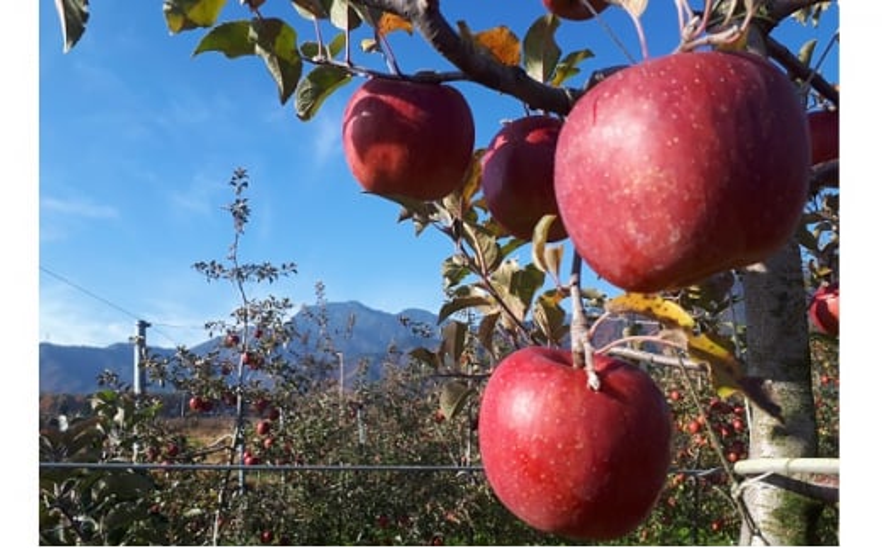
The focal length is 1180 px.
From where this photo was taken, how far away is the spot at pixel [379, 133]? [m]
Roughly 0.582 metres
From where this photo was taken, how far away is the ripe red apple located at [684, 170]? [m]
Roughly 0.413 metres
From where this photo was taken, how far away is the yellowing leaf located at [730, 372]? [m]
Roughly 0.469 metres
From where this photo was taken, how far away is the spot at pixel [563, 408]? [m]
Roughly 0.486 metres
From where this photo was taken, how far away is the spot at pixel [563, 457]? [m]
Roughly 0.488 metres
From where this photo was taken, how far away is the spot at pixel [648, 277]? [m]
Roughly 0.432 metres
